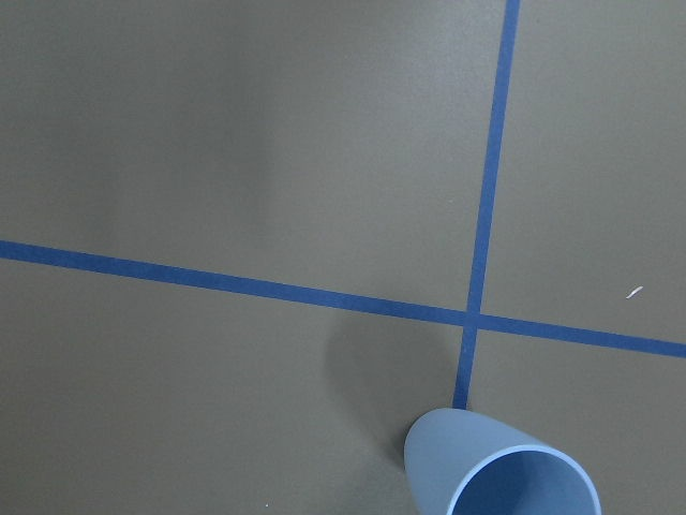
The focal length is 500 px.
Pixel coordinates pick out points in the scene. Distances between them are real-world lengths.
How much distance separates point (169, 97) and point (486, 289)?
237 millimetres

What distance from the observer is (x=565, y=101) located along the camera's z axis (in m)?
0.35

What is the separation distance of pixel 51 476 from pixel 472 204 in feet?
1.01

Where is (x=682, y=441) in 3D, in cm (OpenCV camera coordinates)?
(24.9, 13.3, 36.5)

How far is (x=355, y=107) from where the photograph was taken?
32.3 centimetres

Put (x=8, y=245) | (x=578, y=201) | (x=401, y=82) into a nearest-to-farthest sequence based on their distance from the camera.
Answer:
1. (x=8, y=245)
2. (x=401, y=82)
3. (x=578, y=201)

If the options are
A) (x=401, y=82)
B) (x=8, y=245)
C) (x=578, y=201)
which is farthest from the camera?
(x=578, y=201)

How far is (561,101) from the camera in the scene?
34.8cm

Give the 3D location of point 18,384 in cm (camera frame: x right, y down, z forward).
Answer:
(-18.8, 7.2, 28.8)

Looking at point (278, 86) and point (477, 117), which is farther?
point (477, 117)

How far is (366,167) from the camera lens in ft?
1.06

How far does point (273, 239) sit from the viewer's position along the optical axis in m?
0.31

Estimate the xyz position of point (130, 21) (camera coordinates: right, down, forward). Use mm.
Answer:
(-128, -144, 299)

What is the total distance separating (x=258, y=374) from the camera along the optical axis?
312 millimetres

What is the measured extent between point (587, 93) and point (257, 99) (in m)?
0.23

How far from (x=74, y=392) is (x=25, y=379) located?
0.03 m

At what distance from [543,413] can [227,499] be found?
21.8cm

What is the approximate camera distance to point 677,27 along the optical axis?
1.198ft

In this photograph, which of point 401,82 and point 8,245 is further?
point 401,82

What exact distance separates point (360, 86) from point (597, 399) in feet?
0.89

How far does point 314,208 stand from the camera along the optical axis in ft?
1.04

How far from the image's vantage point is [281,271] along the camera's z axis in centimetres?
31.4
